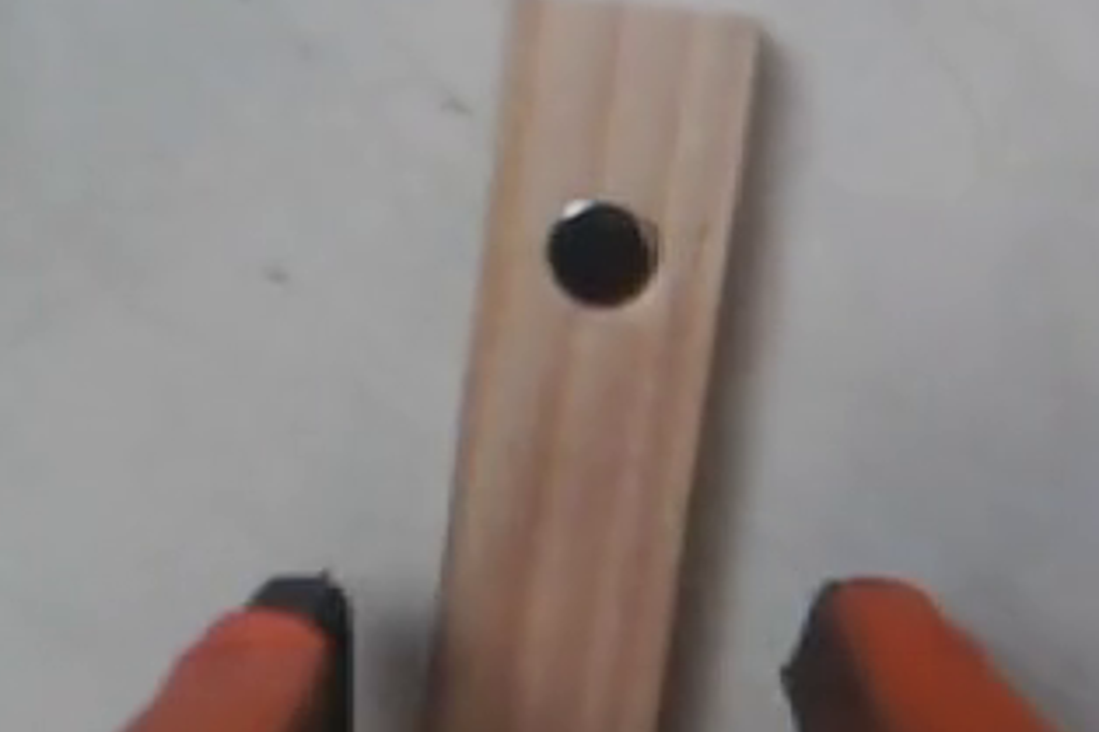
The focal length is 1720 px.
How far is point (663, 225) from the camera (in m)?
0.12
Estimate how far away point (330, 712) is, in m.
0.11
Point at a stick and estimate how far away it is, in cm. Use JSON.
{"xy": [628, 99], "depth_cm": 11.5}
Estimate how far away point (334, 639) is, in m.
0.11
